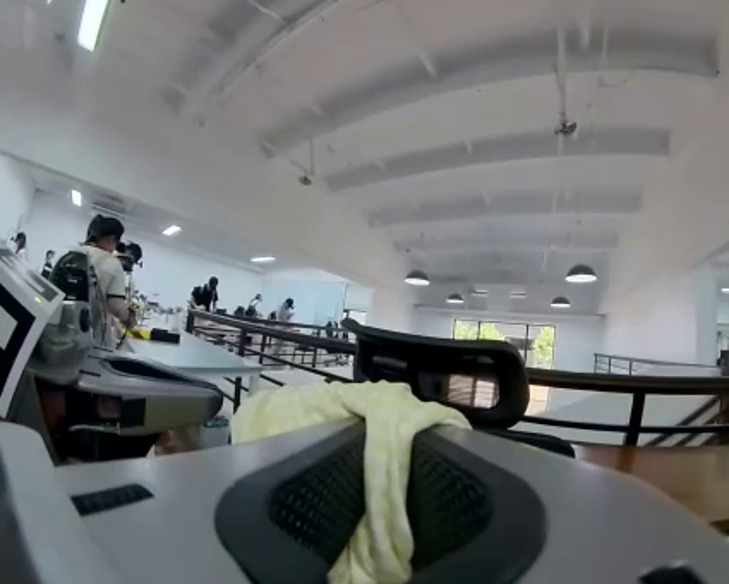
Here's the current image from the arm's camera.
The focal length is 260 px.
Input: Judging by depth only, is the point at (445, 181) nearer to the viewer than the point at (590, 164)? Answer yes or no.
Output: no
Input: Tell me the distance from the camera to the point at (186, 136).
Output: around 3.02 m
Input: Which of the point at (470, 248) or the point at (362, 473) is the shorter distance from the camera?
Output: the point at (362, 473)
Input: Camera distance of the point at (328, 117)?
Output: around 3.03 m
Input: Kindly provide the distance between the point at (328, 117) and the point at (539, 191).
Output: around 3.38 m
